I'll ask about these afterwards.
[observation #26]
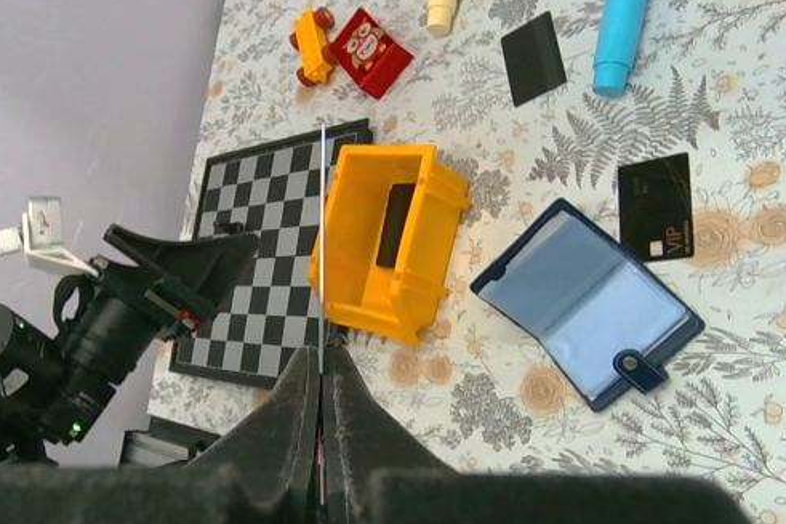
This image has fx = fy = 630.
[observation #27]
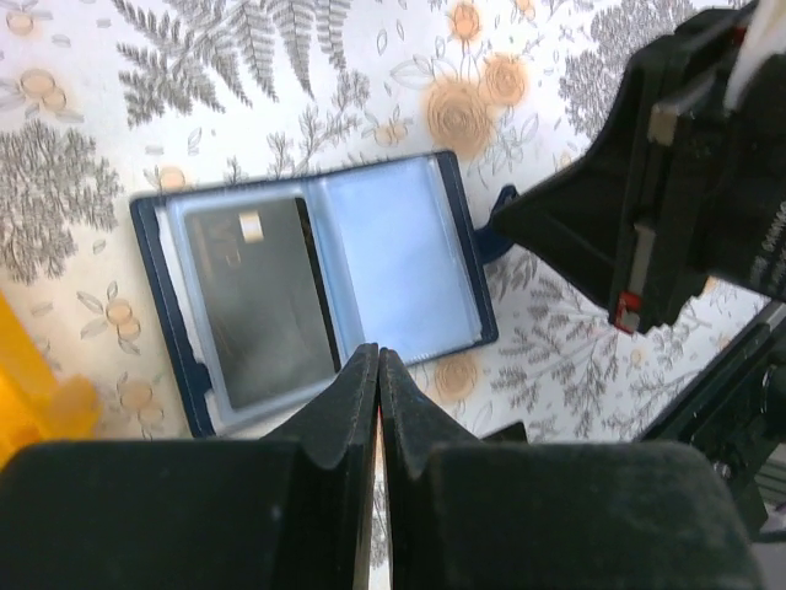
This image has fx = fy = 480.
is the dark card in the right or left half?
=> Left
